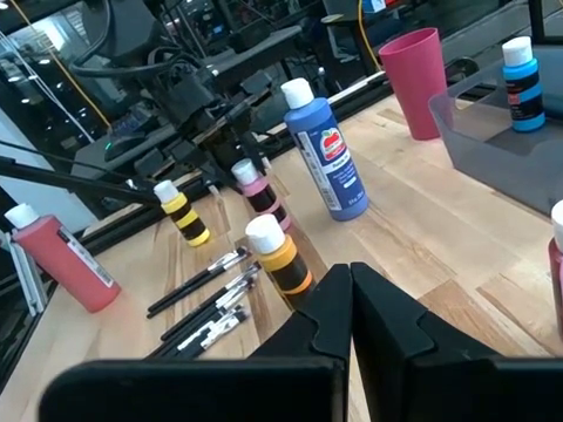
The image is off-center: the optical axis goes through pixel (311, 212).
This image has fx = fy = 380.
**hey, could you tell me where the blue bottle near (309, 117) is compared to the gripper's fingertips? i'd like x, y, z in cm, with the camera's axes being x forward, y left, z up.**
(27.6, 2.1, 11.5)

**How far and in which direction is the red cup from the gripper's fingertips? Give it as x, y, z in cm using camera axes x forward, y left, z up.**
(35.2, -10.1, 21.1)

